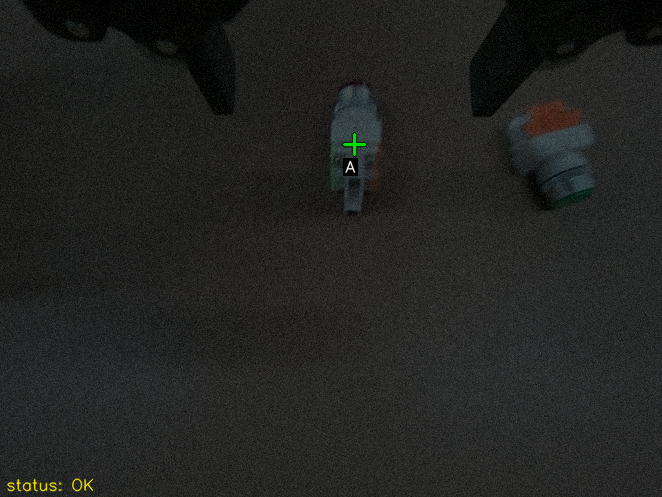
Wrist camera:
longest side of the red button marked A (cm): 8.4
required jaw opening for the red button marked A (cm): 3.1
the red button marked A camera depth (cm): 23.8
